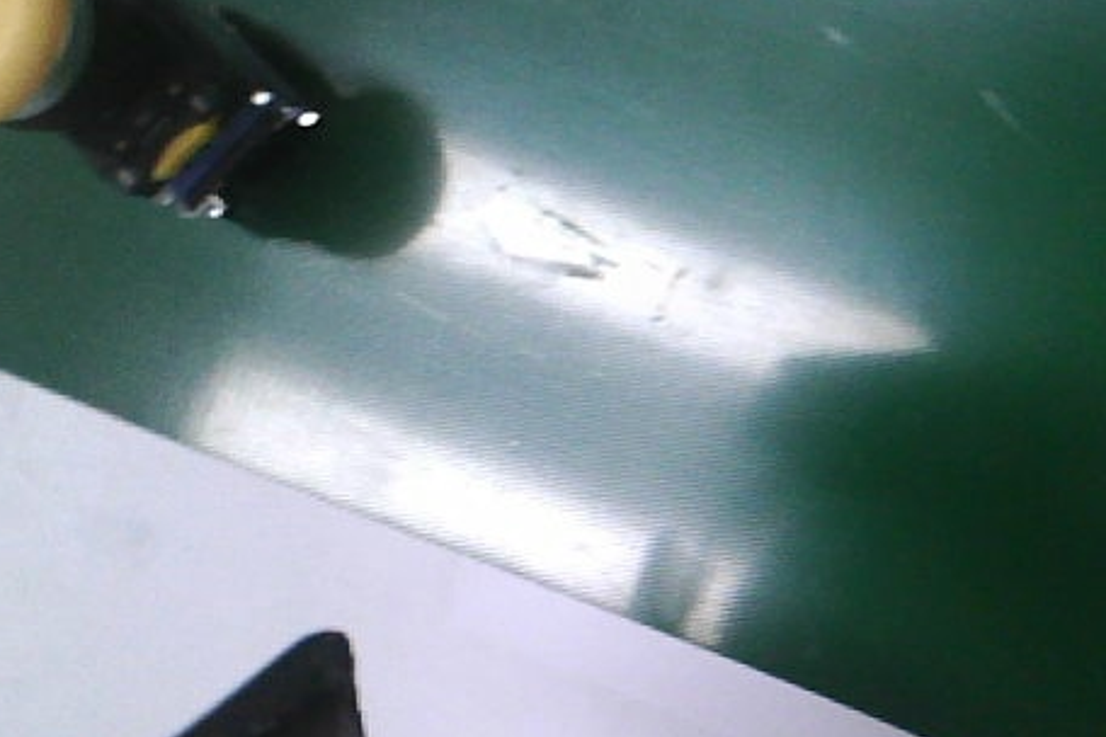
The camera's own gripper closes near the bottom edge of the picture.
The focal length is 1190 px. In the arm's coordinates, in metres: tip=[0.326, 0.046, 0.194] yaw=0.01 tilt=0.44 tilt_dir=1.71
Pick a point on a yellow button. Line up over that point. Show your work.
Yellow button: pixel (18, 6)
Going straight down, the gripper lands at: (791, 595)
Gap right in the picture: about -0.098 m
Gap up in the picture: about 0.087 m
Picture right, in the arm's axes = (cos(yaw), sin(yaw)) = (cos(0.01), sin(0.01)) = (1.000, 0.010)
Picture up, in the arm's axes = (-sin(yaw), cos(yaw)) = (-0.010, 1.000)
Move = gap right * picture right + gap up * picture up = -0.098 * (1.000, 0.010) + 0.087 * (-0.010, 1.000) = (-0.099, 0.086) m
Target = tip + move = (0.326, 0.046) + (-0.099, 0.086) = (0.227, 0.132) m
Length of the move = sqrt((-0.099)^2 + 0.086^2) = 0.131 m
Lined up to begin with (within 0.02 m)? 0.131 >= 0.02, so no
